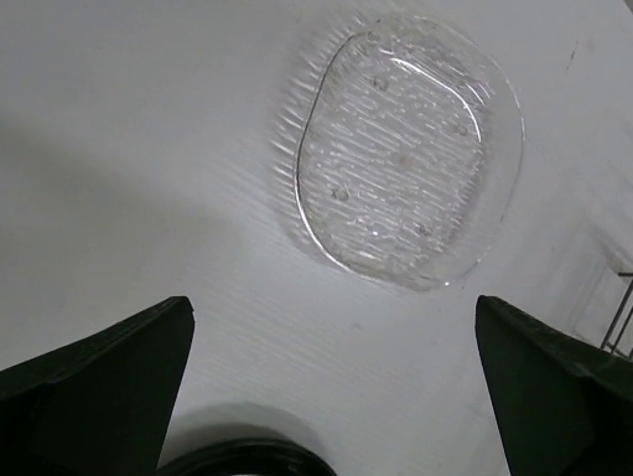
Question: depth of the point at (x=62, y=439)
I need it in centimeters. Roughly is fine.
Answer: 8 centimeters

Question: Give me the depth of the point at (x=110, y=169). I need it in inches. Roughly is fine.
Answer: 9 inches

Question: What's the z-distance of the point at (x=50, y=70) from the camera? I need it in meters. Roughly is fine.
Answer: 0.21 meters

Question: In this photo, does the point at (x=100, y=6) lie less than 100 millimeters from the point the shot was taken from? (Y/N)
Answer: N

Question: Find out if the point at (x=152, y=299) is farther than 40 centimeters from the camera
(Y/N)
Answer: N

